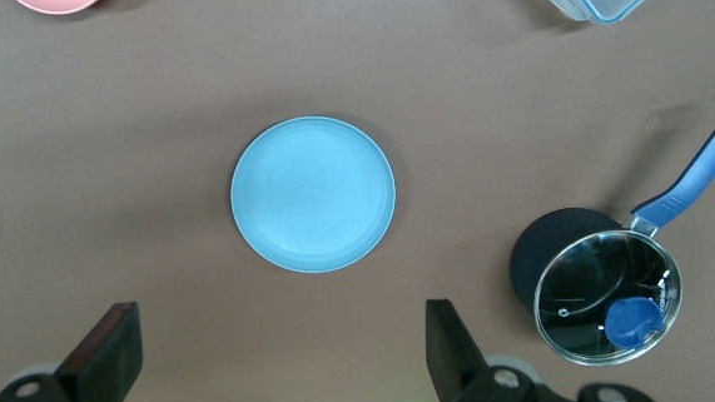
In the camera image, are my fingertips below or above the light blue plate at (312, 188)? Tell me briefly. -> In the camera image, the fingertips are below the light blue plate at (312, 188).
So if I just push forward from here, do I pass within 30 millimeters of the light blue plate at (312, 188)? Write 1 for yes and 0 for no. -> 0
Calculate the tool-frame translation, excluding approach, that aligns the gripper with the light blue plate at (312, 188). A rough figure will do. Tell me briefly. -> Go 1 centimeter to the right and 6 centimeters down.
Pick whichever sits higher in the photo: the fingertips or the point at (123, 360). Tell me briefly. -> The fingertips are higher in the photo.
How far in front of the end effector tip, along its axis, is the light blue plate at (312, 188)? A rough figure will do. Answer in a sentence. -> The fingertips would draw level with the light blue plate at (312, 188) after a forward move of 44 centimeters.
